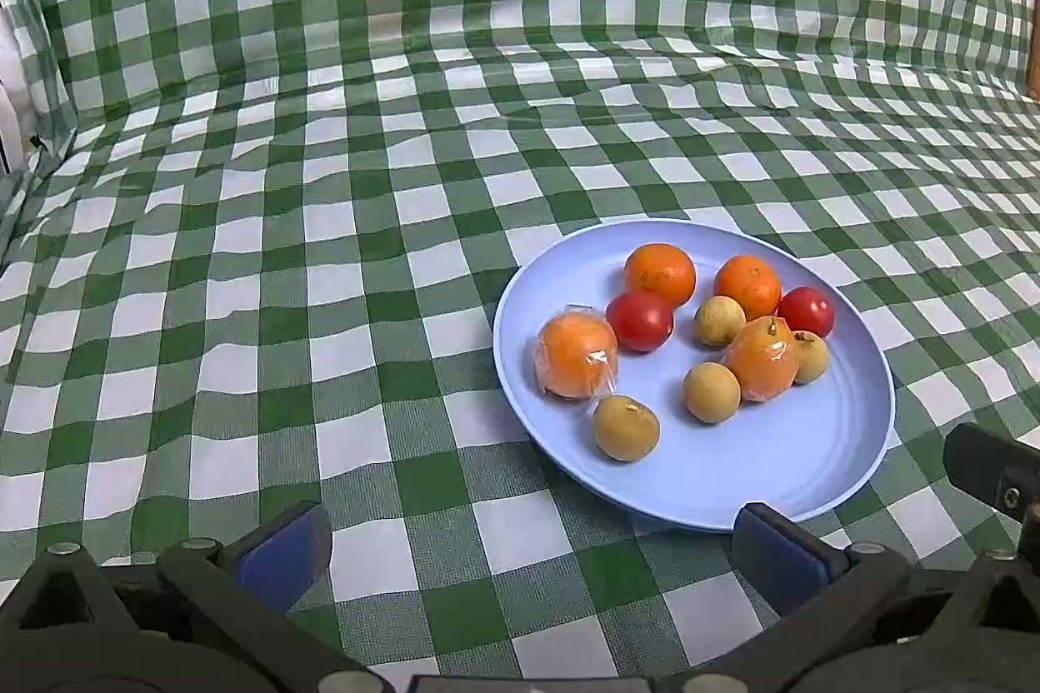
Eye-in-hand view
Prompt: Cutting the print down the middle and keeping only the left piece, would you still have most of the green checked cloth located at [342, 55]?
A: yes B: no
Response: A

Prompt: If the small round yellow fruit located at [712, 393] were slid sideways to the nearer side edge of the photo, which edge would it reach, left or right?
A: left B: right
Response: B

